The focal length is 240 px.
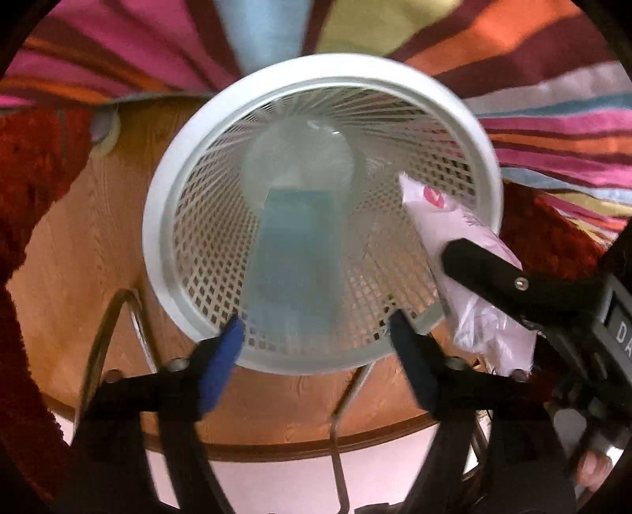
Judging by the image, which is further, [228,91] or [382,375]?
[382,375]

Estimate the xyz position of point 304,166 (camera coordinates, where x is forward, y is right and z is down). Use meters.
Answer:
(0.329, -0.016, -0.131)

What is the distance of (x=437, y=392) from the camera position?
0.212 feet

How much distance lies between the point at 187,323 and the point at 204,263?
0.055 m

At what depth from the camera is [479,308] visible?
82 millimetres

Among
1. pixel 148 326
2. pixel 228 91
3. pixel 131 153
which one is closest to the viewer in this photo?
pixel 228 91

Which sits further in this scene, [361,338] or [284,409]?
[284,409]

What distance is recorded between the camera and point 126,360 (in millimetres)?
399

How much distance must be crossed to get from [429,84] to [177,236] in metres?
0.159

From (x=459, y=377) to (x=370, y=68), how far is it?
0.125 m

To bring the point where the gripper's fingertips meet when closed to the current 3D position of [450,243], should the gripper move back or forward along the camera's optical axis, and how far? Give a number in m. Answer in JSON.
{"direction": "back", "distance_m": 0.041}

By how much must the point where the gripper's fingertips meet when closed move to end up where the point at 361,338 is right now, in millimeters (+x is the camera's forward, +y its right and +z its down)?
(105, 47, 47)

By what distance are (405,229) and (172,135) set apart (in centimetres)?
34.4

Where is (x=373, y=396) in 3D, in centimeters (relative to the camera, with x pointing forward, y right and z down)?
(66.0, 18.0, 43.2)

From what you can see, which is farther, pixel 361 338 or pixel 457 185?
pixel 361 338

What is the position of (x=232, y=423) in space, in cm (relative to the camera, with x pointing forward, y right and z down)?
(58.3, -25.2, 50.3)

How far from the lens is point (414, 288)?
23.5 cm

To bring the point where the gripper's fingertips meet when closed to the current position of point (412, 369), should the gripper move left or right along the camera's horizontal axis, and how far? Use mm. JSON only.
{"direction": "right", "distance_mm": 39}

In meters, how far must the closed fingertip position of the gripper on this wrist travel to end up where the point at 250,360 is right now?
0.094

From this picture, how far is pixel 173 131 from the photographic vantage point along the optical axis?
0.274m

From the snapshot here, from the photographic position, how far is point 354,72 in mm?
79

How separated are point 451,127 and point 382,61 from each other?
2.35 inches

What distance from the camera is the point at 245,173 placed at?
300mm

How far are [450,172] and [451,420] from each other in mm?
174

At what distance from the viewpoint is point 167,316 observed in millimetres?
394

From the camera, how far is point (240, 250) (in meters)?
0.259

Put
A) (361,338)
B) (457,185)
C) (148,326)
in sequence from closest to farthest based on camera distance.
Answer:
(457,185) < (361,338) < (148,326)
